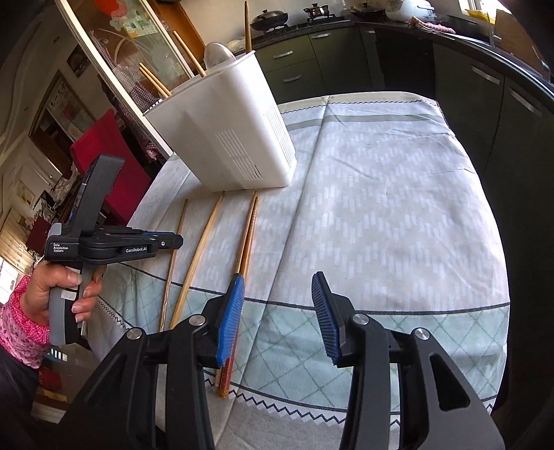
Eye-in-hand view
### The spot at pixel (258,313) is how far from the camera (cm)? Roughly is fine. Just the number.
18

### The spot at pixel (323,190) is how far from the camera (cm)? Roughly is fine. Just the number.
23

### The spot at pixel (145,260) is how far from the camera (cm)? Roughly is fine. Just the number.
29

